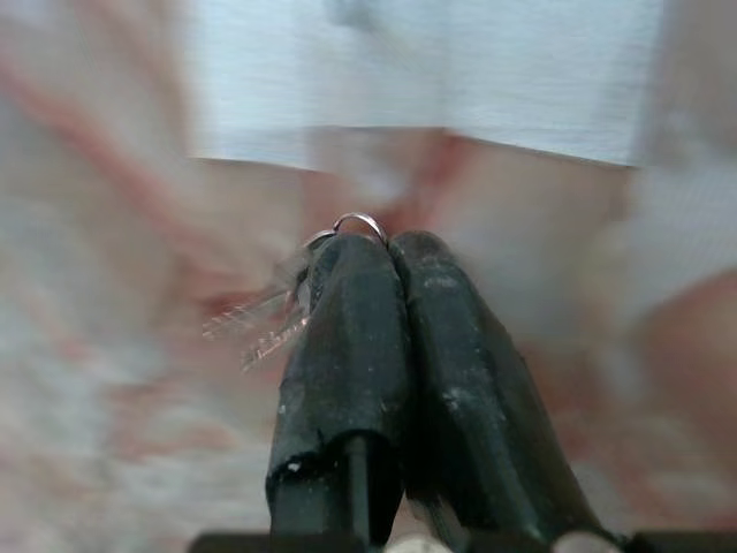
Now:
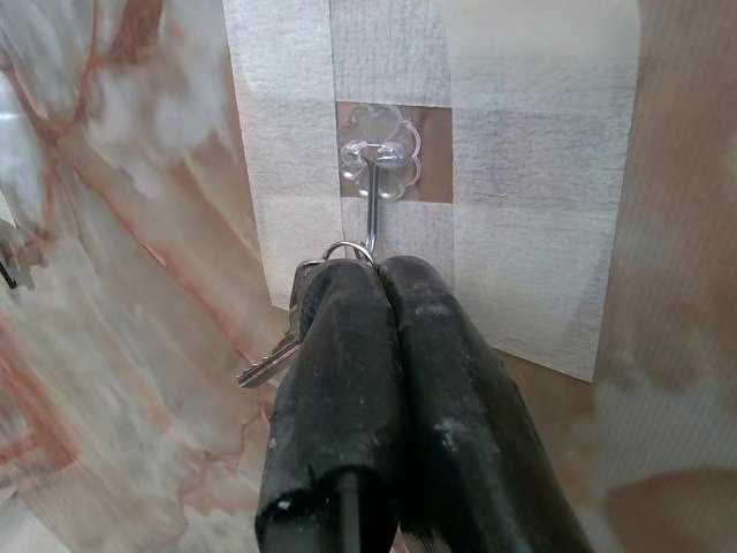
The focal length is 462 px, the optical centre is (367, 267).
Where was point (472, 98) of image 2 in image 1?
out of view
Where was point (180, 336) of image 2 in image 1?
[94, 222]
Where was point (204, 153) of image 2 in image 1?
out of view
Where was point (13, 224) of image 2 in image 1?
out of view
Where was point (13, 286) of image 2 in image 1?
out of view
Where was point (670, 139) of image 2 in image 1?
out of view
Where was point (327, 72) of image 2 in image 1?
out of view
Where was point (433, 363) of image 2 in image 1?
on the gripper
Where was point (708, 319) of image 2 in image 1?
out of view
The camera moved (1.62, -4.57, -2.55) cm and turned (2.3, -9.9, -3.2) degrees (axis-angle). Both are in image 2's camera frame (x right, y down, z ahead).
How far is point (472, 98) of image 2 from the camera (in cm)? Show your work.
In image 1: out of view, so can't triangulate
Depth ~ 9.2 cm
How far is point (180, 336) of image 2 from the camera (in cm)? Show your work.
In image 1: (94, 222)
Lens distortion: small
Without the rotation = (94, 222) rotated by (-2.3, 9.9, 3.2) degrees = (195, 232)
Disparity in y = 232 - 336 = -104 px
Pixels from centre = 232 - 267 = -35 px
Depth = (focal length * move down - pixels from centre * move ahead) / disparity = (462 * (-4.57) - (-35) * (-2.55)) / (-104) = (-2111.34 - 89.25) / (-104) = -2200.59 / (-104) = 21.2 cm
